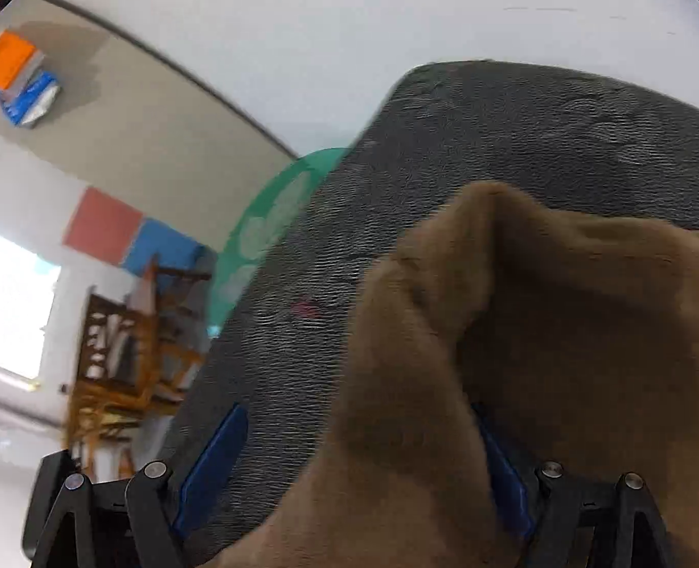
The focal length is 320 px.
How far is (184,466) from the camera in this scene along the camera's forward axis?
7.0cm

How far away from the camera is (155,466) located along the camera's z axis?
0.07 m

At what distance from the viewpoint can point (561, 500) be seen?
0.05m

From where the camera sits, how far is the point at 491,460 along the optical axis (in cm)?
7.4

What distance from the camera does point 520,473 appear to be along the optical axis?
0.204ft

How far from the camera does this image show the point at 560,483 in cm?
5.5

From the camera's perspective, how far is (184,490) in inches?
2.43
